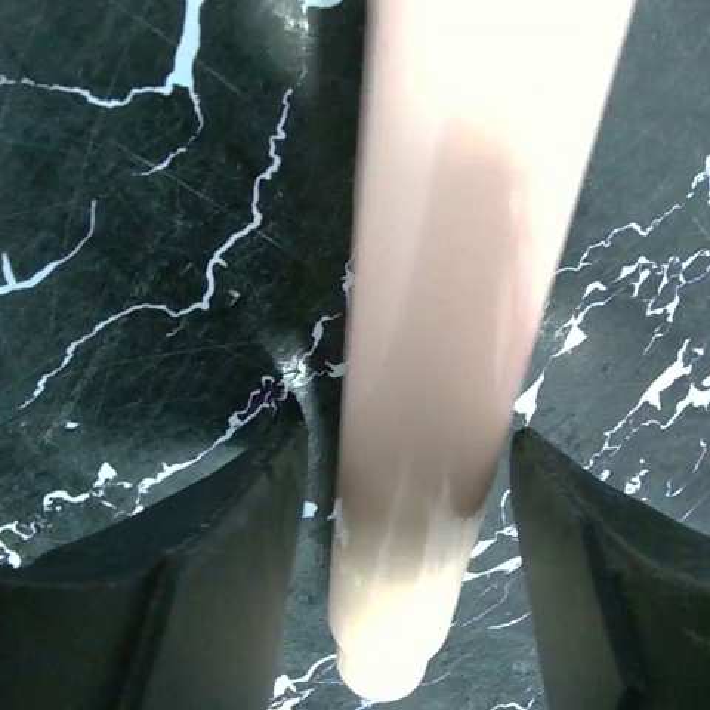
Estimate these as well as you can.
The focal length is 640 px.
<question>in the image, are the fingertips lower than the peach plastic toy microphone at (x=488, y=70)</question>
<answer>Yes.</answer>
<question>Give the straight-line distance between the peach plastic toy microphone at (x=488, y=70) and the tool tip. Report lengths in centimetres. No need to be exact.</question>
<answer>8 cm.</answer>
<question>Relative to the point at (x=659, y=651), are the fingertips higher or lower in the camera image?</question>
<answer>Higher.</answer>
